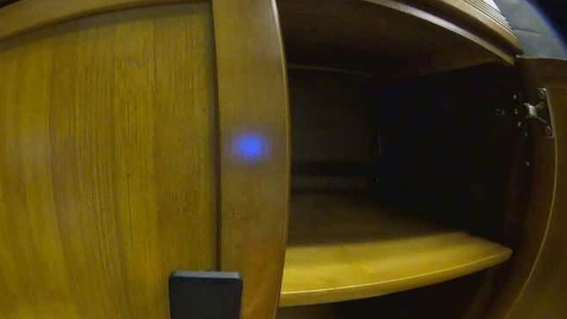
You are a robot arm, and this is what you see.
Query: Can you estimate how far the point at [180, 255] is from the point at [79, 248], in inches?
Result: Roughly 2.3 in in a straight line.
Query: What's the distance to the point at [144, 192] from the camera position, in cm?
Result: Approximately 12.1 cm.
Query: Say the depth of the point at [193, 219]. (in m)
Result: The camera is 0.128 m from the point at [193, 219].
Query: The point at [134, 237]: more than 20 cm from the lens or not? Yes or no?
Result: No.
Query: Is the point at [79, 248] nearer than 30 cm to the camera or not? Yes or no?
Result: Yes.
